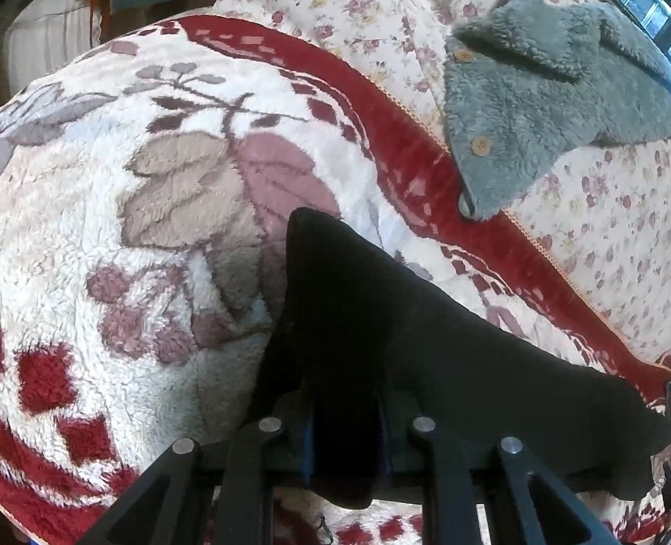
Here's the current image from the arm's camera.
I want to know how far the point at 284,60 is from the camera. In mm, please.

240 mm

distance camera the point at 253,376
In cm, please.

13.8 cm

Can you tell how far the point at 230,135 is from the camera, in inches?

6.4 in

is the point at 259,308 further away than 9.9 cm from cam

Yes

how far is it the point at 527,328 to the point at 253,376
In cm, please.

32.9 cm

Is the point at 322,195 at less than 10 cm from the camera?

No

